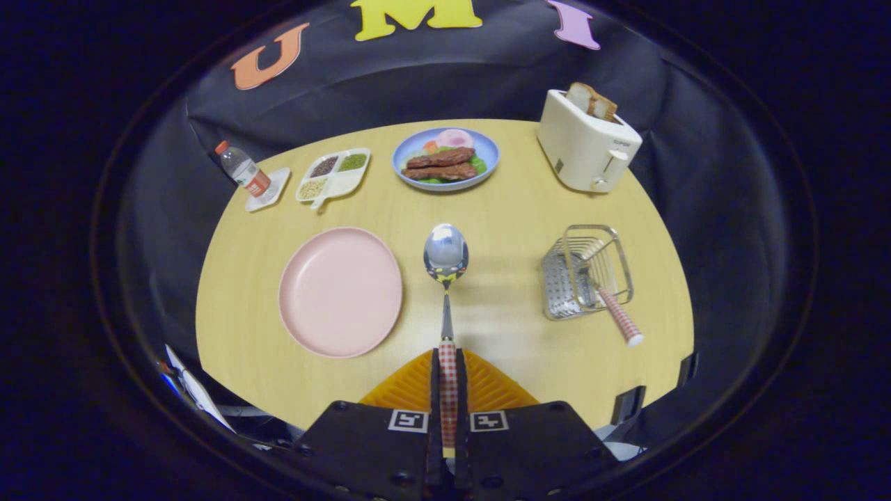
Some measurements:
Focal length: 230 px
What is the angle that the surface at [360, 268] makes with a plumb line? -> around 85°
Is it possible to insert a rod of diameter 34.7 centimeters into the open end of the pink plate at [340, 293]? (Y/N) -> N
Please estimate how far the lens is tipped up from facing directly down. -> around 25°
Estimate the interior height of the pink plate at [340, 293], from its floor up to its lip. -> around 2.3 centimeters
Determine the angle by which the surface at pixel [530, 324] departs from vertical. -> around 90°
